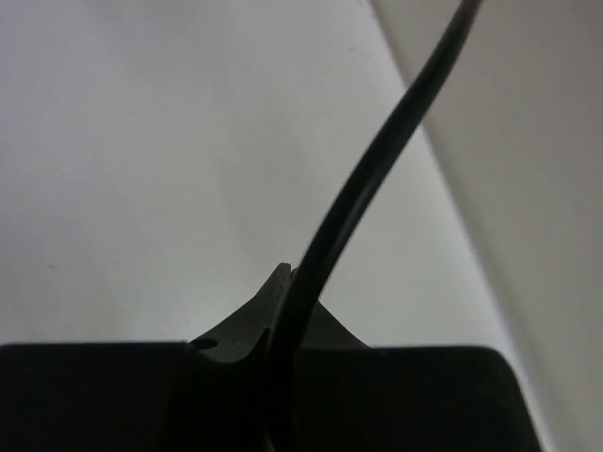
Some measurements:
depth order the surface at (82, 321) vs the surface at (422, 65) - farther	surface at (422, 65)
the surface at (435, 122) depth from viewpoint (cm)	53.2
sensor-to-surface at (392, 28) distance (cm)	53.6
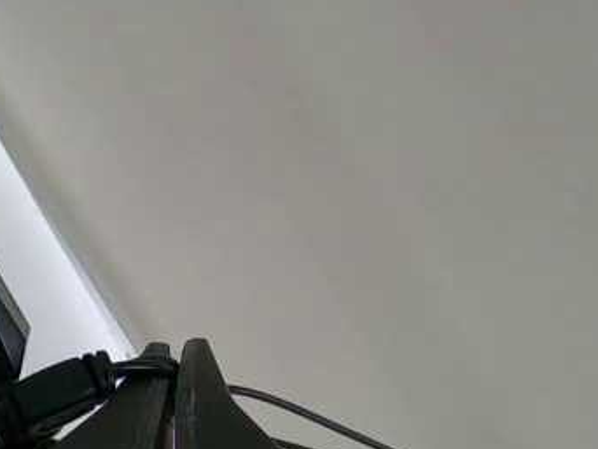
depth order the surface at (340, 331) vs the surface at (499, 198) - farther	surface at (340, 331)
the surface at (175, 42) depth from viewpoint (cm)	51.0
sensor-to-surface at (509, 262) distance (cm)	45.7
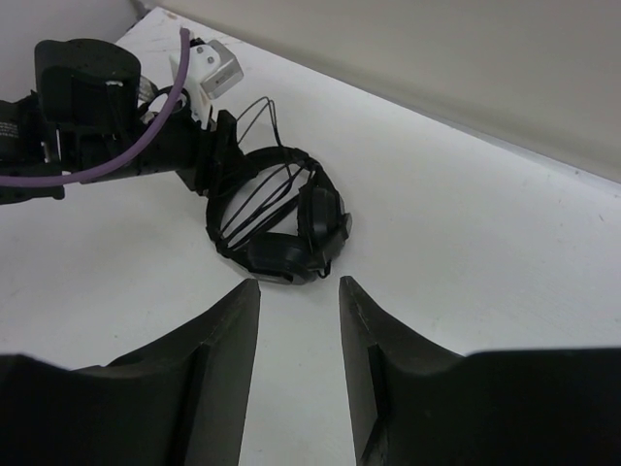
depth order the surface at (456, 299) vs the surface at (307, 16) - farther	surface at (307, 16)
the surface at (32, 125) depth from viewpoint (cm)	31.6
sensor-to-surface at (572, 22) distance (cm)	35.5
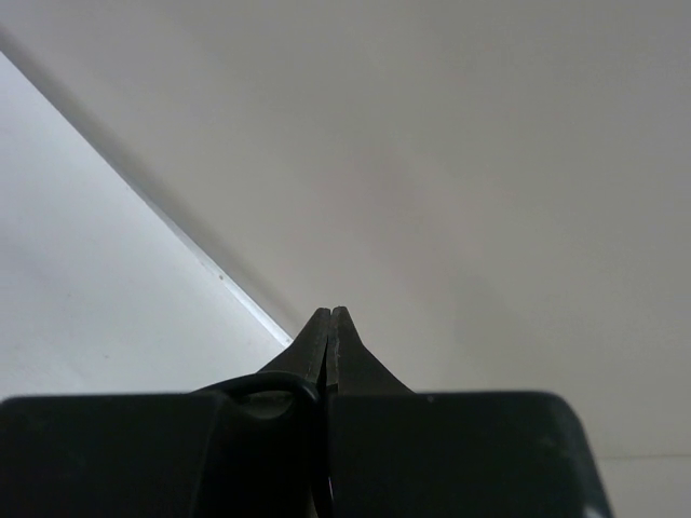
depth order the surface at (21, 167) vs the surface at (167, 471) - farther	surface at (21, 167)
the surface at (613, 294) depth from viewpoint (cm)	37.4
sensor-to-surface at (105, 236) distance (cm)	49.2
